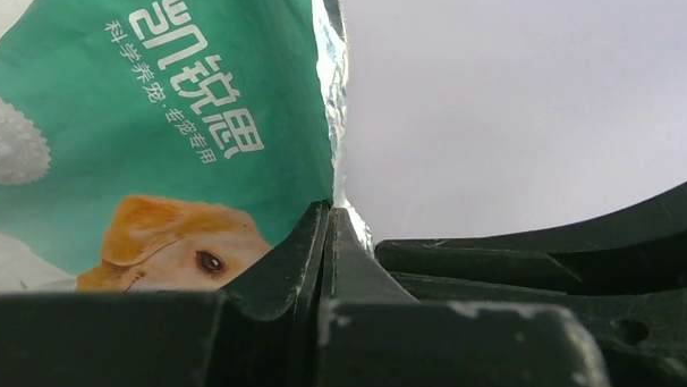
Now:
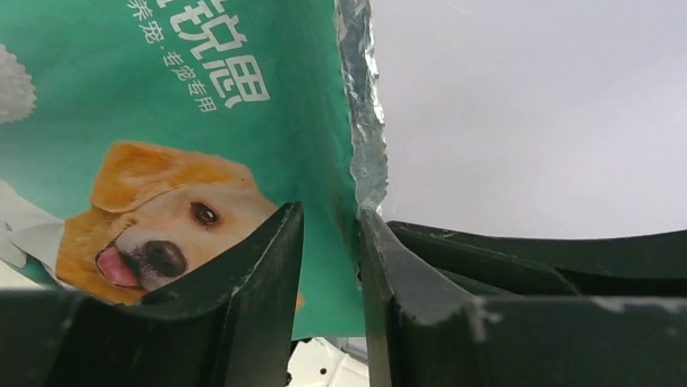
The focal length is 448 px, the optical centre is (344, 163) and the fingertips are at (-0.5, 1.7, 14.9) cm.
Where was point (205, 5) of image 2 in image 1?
[202, 65]
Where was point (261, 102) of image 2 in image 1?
[256, 152]
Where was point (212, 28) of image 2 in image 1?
[209, 85]
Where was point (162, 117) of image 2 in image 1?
[166, 170]
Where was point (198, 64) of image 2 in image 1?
[198, 118]
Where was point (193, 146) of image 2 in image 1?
[196, 197]
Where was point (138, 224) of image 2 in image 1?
[146, 276]
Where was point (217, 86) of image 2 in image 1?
[216, 138]
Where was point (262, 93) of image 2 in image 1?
[257, 143]
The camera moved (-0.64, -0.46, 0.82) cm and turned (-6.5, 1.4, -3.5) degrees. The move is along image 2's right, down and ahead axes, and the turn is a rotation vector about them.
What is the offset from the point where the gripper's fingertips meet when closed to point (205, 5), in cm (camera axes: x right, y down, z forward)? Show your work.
In image 1: (202, 65)
Lens distortion: small
With the camera's turn undone = (202, 65) rotated by (6.5, -1.4, 3.5) degrees = (193, 0)
Shift in x = 193 − 205 = -12 px
Pixels from centre = 193 − 344 = -151 px
Depth = (focal length × move right − pixels from centre × move ahead) ÷ shift = (448 × (-0.64) − (-151) × 0.82) ÷ (-12) = (-286.72 − (-123.82)) ÷ (-12) = -162.9 ÷ (-12) = 13.6 cm
Right of the camera = (x − centre x) × depth ÷ focal length = (205 − 344) × 13.6 ÷ 448 = -4.2 cm
Down from the camera = (y − centre y) × depth ÷ focal length = (5 − 163) × 13.6 ÷ 448 = -4.8 cm
From the fingertips = (right, down, depth) − fingertips = (-4.2, -4.8, 13.6) − (-0.5, 1.7, 14.9) = (-3.7, -6.5, -1.3) cm
Would the fingertips close on that exact spot? no
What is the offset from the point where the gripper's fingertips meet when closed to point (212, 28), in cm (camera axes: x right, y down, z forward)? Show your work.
In image 1: (209, 85)
Lens distortion: small
With the camera's turn undone = (209, 85) rotated by (6.5, -1.4, 3.5) degrees = (200, 22)
Shift in x = 200 − 212 = -12 px
Pixels from centre = 200 − 344 = -144 px
Depth = (focal length × move right − pixels from centre × move ahead) ÷ shift = (448 × (-0.64) − (-144) × 0.82) ÷ (-12) = (-286.72 − (-118.08)) ÷ (-12) = -168.64 ÷ (-12) = 14.1 cm
Right of the camera = (x − centre x) × depth ÷ focal length = (212 − 344) × 14.1 ÷ 448 = -4.2 cm
Down from the camera = (y − centre y) × depth ÷ focal length = (28 − 163) × 14.1 ÷ 448 = -4.2 cm
From the fingertips = (right, down, depth) − fingertips = (-4.2, -4.2, 14.1) − (-0.5, 1.7, 14.9) = (-3.7, -5.9, -0.8) cm
Would the fingertips close on that exact spot? no
